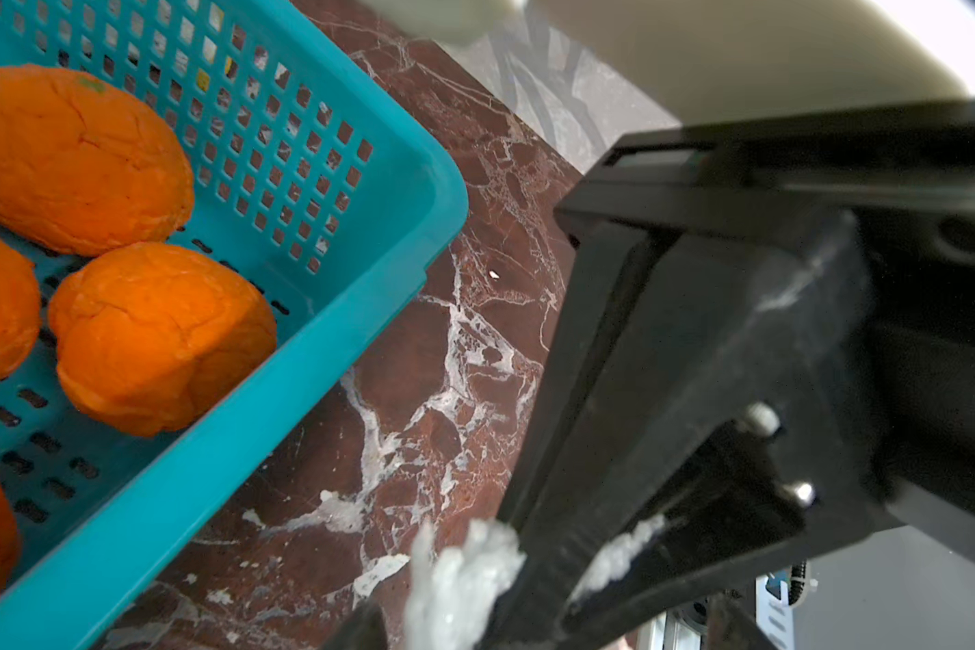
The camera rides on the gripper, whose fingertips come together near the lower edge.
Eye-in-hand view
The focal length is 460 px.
Check whether the orange @ <62, 157> sits less than 35 cm away from the jaw tips.

Yep.

left/right + up/down from the tool axis to the blue basket @ <331, 191>
(in centimetres)

Left by 9.9 cm, up by 5.8 cm.

Along the approach direction, how far must the gripper still advance to reach the blue basket @ <331, 191>? (in centimetres)

16.2 cm.

